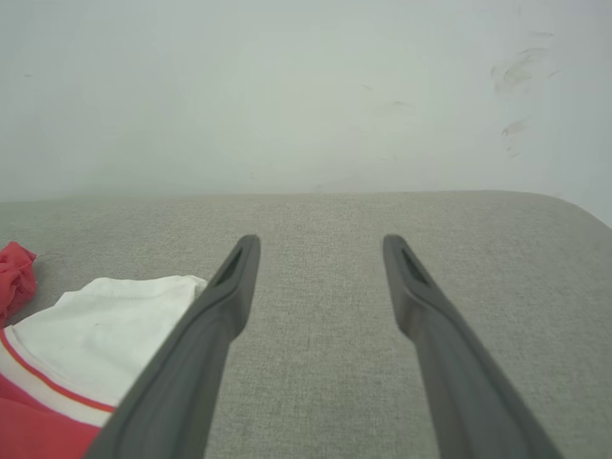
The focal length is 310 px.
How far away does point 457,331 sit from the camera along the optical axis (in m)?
0.07

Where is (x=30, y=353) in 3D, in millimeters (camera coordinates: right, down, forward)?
(-183, 82, 205)

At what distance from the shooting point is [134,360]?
0.680ft

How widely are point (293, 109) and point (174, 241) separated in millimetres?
326

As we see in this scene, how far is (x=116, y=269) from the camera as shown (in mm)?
302

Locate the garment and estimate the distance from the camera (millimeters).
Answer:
(7, 356), 207 millimeters

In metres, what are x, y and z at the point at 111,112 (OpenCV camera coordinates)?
(-0.356, -0.214, 0.569)

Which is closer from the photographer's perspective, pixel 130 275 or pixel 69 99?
pixel 130 275

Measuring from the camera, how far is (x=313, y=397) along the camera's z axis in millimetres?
189

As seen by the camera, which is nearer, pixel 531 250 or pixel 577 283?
pixel 577 283

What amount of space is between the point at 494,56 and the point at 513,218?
0.30m

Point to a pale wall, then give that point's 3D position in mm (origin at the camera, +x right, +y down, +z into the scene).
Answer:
[294,95], at (-19, -229, 528)

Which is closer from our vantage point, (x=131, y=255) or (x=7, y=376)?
(x=7, y=376)

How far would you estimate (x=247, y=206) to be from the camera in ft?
1.29

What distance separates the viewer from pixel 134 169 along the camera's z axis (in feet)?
2.07

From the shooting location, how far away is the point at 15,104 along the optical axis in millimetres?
574

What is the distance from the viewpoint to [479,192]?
401 millimetres

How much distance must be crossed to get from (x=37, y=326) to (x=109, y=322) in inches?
1.99

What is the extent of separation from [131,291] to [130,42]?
0.46 meters
